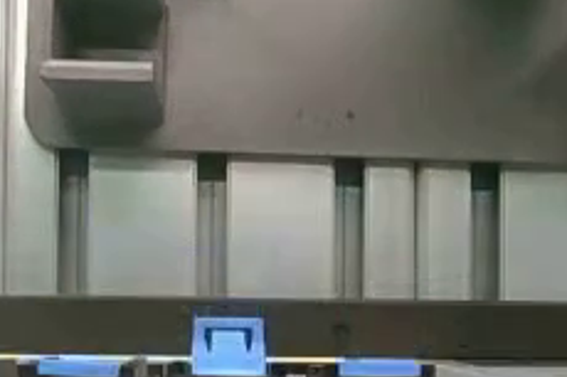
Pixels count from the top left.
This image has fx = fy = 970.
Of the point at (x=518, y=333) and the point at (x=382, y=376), the point at (x=382, y=376) is higher.
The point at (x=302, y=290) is zero inches above the work surface.
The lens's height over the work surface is eleven inches.
